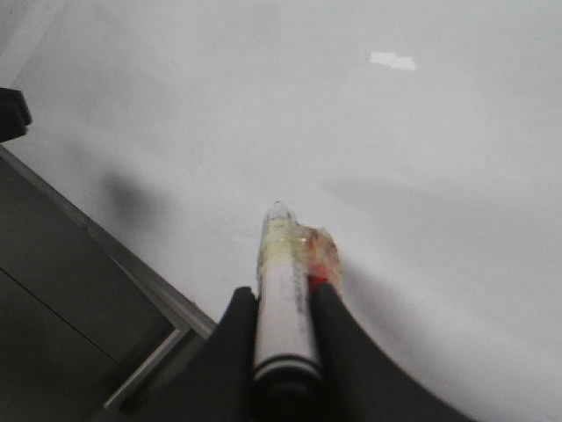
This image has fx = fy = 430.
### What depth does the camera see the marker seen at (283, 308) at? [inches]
4 inches

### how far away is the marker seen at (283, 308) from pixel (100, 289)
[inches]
49 inches

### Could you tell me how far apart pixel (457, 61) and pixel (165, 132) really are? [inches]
10 inches

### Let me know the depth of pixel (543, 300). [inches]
7 inches

